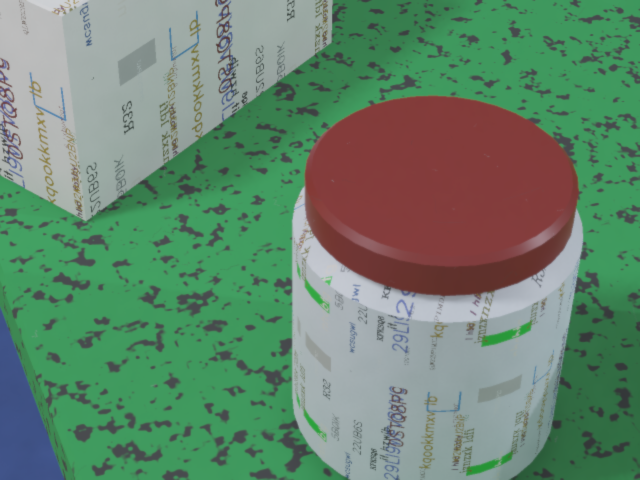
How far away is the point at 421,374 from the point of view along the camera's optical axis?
429mm

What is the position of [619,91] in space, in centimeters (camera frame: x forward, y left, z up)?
(64.9, -13.3, 6.6)

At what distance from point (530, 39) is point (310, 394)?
27.7cm

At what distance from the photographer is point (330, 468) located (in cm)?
48.2

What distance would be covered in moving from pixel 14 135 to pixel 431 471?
225mm

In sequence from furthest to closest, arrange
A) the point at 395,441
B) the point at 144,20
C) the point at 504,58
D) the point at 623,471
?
the point at 504,58 > the point at 144,20 > the point at 623,471 > the point at 395,441

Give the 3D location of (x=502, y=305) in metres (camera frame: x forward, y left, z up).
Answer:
(0.417, -0.052, -0.019)

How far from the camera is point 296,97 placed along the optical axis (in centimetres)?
64.3

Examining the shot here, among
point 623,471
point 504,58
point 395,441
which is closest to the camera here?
point 395,441

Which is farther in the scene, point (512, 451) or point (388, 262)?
point (512, 451)

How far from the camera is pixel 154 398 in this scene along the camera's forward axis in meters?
0.51

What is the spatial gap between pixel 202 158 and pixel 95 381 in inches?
5.19

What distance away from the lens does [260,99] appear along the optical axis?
0.64m

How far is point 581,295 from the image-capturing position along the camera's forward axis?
0.55 meters

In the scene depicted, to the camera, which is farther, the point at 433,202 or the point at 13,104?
the point at 13,104

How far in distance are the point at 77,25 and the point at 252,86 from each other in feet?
0.41

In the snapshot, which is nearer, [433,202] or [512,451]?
[433,202]

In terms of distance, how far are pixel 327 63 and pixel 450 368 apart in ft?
0.88

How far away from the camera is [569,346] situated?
52.7cm

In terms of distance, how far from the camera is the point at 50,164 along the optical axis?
570 mm

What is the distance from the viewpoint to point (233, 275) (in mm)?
554

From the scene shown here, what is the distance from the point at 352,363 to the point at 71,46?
0.17 metres

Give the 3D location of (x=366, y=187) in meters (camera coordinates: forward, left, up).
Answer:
(0.428, -0.014, 0.015)
